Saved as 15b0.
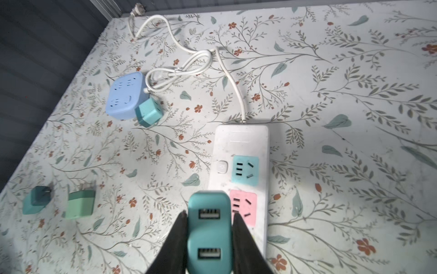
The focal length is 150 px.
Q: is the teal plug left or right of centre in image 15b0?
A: left
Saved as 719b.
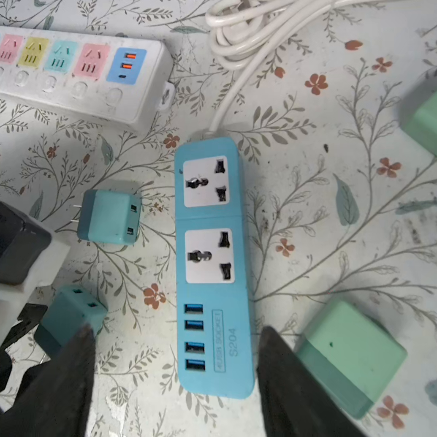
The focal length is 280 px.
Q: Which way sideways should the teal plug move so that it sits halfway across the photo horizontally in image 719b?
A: right
